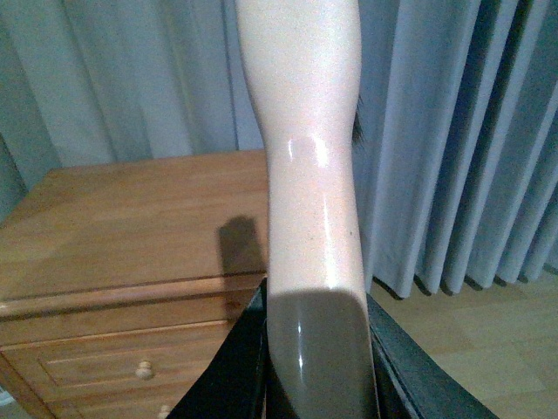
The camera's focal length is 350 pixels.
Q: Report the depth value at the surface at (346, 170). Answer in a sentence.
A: The surface at (346, 170) is at a depth of 90 millimeters.
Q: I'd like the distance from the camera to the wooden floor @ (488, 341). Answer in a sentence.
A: Looking through the camera, the wooden floor @ (488, 341) is about 964 millimeters away.
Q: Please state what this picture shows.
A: The picture shows a long, smooth white object extending down the middle of the view to a dark gripper, with a wooden piece of furniture and pale curtains behind it.
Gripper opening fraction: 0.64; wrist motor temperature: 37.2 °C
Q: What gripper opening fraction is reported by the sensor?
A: The reported fraction is 0.64.
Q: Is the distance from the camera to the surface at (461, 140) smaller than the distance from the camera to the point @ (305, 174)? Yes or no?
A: No.
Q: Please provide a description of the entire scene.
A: A glossy white elongated object dominates the centre of the view, and dark gripper parts are visible at the bottom edge. Behind it stands a brown wooden piece of furniture with round knobs on its front. Pale blue-grey curtains hang across the background above a light wood-toned floor.
